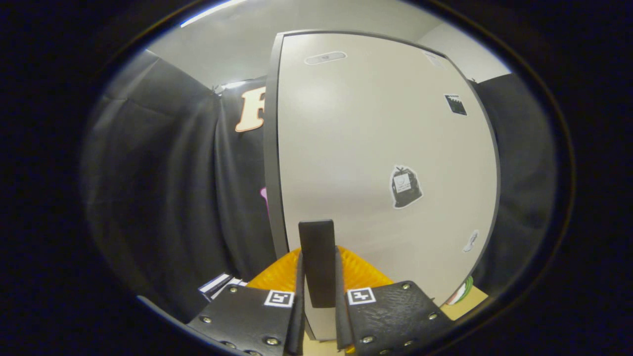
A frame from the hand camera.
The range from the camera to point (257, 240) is 0.659 m.
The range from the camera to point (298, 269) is 0.102 m.
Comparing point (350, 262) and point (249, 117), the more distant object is point (249, 117).
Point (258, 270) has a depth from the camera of 0.641 m.
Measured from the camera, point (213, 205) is 0.661 m away.
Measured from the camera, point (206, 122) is 0.668 m away.
